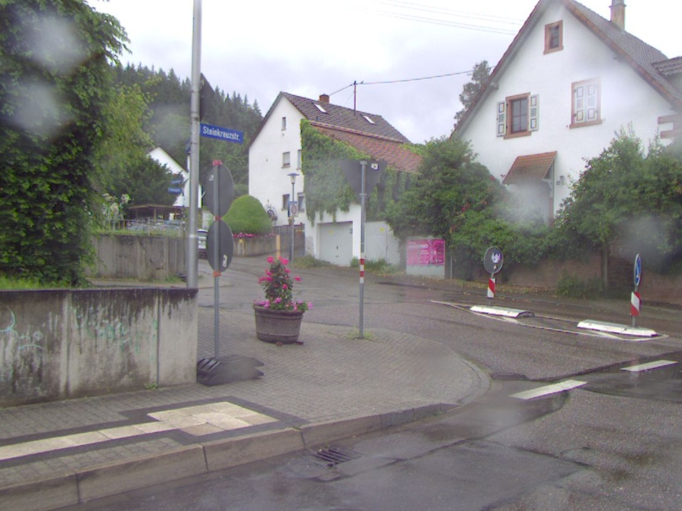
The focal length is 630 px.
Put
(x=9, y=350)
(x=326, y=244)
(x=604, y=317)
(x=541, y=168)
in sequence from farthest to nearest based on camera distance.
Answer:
(x=326, y=244) → (x=541, y=168) → (x=604, y=317) → (x=9, y=350)

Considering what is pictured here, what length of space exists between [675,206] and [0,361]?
1831 cm

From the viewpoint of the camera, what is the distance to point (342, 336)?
10.4 metres

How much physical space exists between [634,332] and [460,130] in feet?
51.1

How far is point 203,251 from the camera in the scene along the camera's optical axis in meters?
7.47

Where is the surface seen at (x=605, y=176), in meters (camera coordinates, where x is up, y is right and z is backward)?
(2.36, 8.22, -20.24)

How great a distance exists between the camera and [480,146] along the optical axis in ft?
89.4

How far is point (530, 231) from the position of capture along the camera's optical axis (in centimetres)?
2331

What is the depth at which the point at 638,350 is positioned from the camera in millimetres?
14038

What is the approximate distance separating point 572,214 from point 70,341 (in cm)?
1802

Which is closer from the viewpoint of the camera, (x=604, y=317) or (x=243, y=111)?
(x=243, y=111)

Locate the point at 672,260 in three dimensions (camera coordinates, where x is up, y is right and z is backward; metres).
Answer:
(-0.16, 10.36, -20.46)

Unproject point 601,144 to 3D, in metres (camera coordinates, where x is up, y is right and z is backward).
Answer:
(3.89, 9.48, -23.76)

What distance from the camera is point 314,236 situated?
3243 centimetres

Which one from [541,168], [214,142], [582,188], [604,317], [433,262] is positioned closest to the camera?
[214,142]

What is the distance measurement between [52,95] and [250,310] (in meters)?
4.08

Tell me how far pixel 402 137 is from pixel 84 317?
41.8 metres

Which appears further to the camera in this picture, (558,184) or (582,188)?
(558,184)

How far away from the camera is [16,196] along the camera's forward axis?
7685 millimetres

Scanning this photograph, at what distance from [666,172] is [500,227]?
6.25 m

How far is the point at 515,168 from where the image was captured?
25.1m

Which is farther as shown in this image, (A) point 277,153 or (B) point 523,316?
(A) point 277,153

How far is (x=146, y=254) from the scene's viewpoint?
60.8 feet
